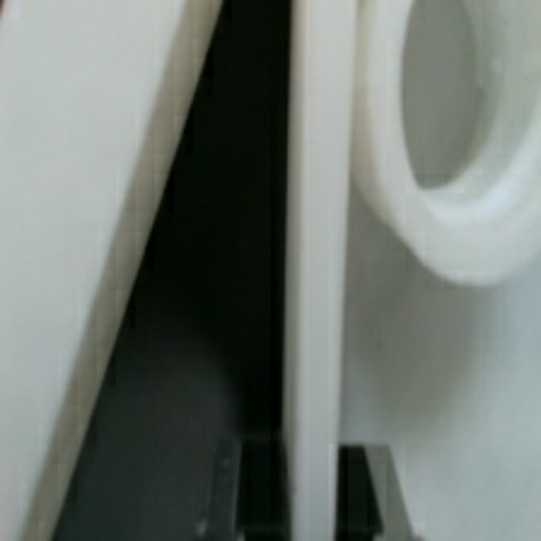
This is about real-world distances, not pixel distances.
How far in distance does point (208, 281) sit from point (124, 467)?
0.035 metres

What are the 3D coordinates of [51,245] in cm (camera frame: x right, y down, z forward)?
(-3.2, -0.2, 5.6)

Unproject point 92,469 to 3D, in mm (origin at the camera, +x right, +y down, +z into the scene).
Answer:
(-46, 29, 97)

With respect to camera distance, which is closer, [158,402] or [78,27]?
[78,27]

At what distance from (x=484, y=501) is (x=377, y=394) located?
27mm

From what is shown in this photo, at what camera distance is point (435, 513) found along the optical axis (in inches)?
3.24

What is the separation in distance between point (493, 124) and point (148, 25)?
2.27 inches

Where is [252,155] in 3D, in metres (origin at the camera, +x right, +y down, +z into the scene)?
(-0.005, -0.014, 0.087)

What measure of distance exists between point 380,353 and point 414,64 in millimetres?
32

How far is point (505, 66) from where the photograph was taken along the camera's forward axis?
66 millimetres

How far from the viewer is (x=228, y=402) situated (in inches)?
3.75

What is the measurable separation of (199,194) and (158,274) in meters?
0.015

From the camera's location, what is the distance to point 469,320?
3.00 inches

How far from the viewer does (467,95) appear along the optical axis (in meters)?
0.070

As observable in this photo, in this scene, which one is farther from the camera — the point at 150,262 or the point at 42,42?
the point at 150,262

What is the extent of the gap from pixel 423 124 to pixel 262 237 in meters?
0.037

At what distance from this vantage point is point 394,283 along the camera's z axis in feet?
0.247

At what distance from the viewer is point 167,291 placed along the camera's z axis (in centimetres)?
9.1

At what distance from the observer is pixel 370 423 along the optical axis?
0.260ft

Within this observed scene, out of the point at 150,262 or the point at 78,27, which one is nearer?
the point at 78,27

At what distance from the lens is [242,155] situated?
3.41 inches
